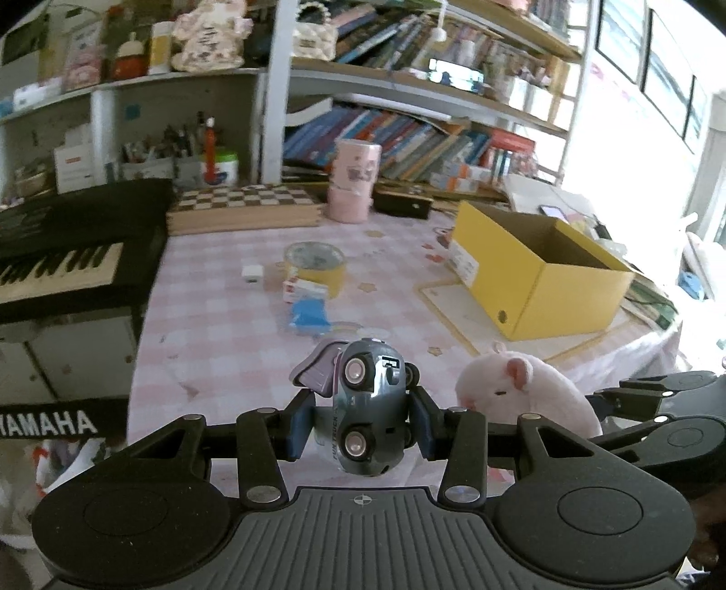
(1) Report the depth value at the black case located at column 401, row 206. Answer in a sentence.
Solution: From the lens, the black case located at column 401, row 206 is about 72.6cm away.
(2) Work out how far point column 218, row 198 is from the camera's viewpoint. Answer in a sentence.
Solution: Relative to the camera, point column 218, row 198 sits at a depth of 57.0cm.
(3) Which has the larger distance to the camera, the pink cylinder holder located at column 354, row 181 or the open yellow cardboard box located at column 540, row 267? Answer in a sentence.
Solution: Of the pink cylinder holder located at column 354, row 181 and the open yellow cardboard box located at column 540, row 267, the more remote from the camera is the pink cylinder holder.
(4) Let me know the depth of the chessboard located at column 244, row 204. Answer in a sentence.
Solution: The depth of the chessboard located at column 244, row 204 is 55.7cm.
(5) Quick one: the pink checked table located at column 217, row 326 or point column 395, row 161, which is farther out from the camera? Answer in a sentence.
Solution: Of point column 395, row 161 and the pink checked table located at column 217, row 326, the one farther from the camera is point column 395, row 161.
